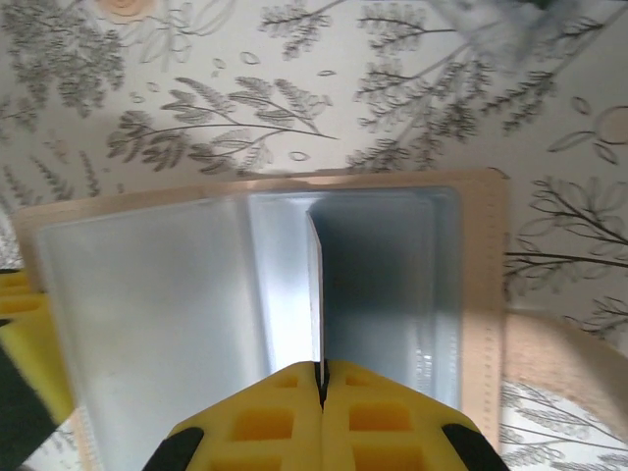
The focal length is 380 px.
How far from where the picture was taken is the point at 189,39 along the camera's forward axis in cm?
13.8

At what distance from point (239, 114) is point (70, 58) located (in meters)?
0.10

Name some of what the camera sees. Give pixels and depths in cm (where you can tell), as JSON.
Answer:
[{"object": "open card holder", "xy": [483, 255], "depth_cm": 10.9}, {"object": "black card", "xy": [316, 285]}]

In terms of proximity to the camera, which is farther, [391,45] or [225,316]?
[225,316]

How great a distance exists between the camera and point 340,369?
0.277 ft

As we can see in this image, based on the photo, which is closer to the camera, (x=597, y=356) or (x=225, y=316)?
(x=597, y=356)

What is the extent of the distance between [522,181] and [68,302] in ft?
0.44

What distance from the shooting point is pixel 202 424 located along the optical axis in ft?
0.21

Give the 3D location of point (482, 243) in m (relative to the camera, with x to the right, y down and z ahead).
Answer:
(0.047, 0.002, 0.108)

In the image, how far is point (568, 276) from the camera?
0.10 meters

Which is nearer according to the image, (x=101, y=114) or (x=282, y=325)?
(x=282, y=325)

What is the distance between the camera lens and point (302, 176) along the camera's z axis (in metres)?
0.13

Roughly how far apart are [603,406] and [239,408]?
0.331 feet

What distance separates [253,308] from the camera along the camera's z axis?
146 millimetres

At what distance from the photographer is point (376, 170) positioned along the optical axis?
11.8 centimetres

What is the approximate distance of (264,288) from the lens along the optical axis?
142 millimetres

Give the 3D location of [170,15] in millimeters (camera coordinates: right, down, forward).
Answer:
(-54, -81, 139)

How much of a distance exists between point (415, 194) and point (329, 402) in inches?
2.57
